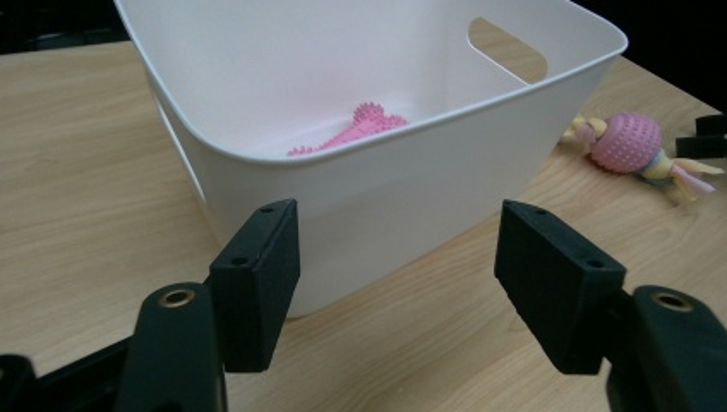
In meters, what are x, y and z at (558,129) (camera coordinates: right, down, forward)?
(0.126, -0.048, 0.236)

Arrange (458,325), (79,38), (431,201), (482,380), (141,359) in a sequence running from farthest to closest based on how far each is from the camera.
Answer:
(79,38)
(458,325)
(482,380)
(431,201)
(141,359)

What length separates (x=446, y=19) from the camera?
32.4 cm

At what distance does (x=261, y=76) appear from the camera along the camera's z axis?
289 millimetres

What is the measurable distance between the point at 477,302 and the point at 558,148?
8.71 inches

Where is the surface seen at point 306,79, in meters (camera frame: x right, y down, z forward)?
(-0.047, -0.106, 0.314)

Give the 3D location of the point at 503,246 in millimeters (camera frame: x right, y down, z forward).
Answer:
(39, 11, 102)

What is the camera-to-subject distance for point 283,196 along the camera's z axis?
4.56 inches

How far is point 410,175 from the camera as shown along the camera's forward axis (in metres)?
0.17

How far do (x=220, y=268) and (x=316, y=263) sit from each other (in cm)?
11.8

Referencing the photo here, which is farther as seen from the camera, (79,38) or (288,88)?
(79,38)

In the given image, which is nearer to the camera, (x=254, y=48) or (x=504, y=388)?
(x=504, y=388)

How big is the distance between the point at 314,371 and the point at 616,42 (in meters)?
0.27

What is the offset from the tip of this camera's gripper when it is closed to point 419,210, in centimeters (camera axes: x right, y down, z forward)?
(2.1, -0.4, 9.3)

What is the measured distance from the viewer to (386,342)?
9.27 inches

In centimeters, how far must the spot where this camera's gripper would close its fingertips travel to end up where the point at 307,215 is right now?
4.2

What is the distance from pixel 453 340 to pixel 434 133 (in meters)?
0.15

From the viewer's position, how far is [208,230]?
0.27m

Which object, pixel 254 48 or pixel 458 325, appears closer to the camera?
pixel 458 325

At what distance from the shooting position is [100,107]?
0.34 metres

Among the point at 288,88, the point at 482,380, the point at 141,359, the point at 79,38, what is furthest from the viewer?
the point at 79,38

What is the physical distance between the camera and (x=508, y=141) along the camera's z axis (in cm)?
20.3

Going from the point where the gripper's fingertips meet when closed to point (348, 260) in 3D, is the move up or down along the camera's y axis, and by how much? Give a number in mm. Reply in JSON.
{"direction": "down", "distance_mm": 24}

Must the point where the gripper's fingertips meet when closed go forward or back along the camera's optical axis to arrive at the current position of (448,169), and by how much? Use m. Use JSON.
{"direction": "forward", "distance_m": 0.073}

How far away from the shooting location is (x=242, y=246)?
7.7 centimetres

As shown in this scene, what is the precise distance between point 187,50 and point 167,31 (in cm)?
1.8

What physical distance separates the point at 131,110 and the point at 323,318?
26.5 centimetres
